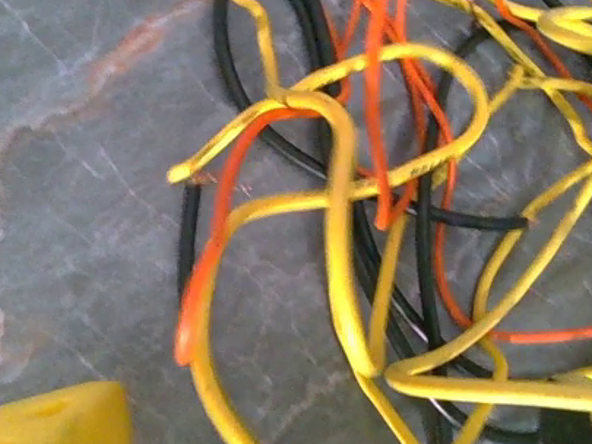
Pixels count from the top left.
which nearer pixel x=44, y=285 or pixel x=560, y=113: Pixel x=44, y=285.
pixel x=54, y=254 depth estimate: 0.112 m.
3D dist pixel x=151, y=70 to pixel x=54, y=254: 0.043 m.
distance camera to pixel x=126, y=203: 0.117 m.
